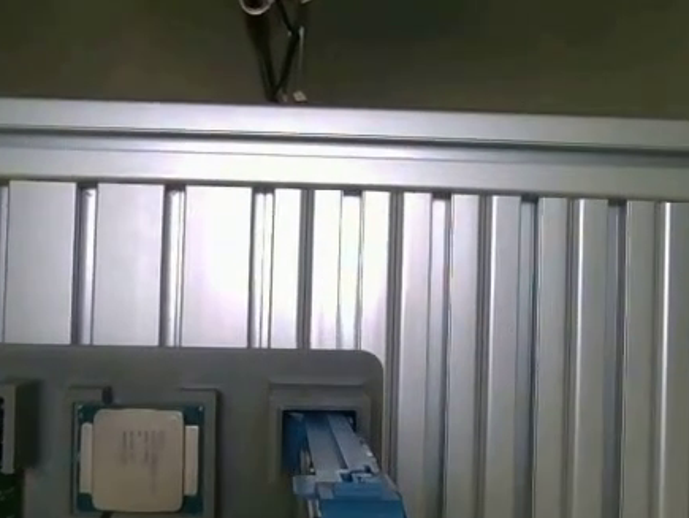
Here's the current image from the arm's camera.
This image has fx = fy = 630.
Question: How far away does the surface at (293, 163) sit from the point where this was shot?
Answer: Approximately 28.1 centimeters.

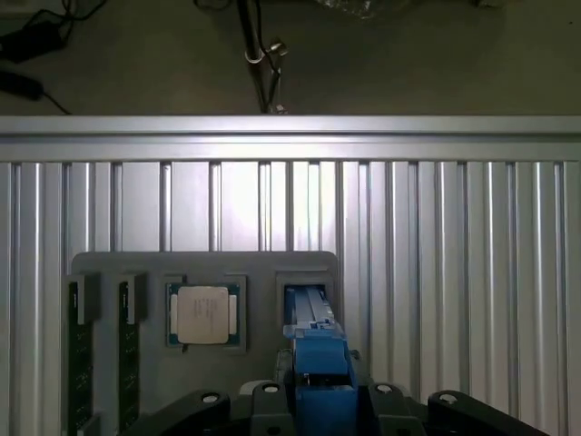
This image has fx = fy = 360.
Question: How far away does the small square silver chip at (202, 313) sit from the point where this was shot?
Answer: Approximately 25.9 centimeters.

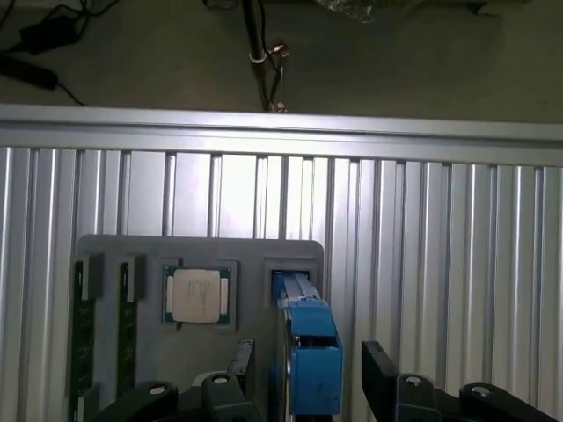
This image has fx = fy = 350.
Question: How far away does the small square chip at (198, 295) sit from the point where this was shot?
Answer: Approximately 27.1 centimeters.

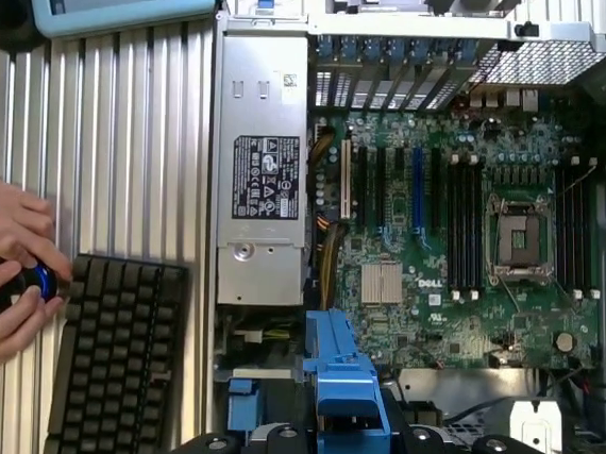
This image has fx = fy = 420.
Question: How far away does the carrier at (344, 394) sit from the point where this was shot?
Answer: Approximately 10.6 centimeters.

